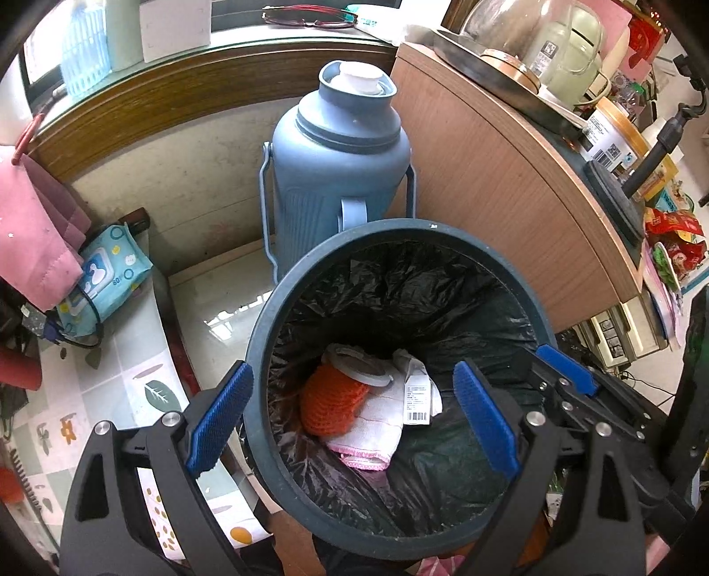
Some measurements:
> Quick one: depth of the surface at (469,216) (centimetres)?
That's 30.5 cm.
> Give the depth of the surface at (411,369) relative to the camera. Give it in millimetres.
The depth is 373 mm.
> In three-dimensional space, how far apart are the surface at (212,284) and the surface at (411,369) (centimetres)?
Somewhere around 38.8 cm.
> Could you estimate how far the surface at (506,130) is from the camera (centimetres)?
Roughly 20.8 cm.
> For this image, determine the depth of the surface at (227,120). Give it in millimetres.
I'd estimate 296 mm.
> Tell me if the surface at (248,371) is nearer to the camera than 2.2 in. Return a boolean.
False
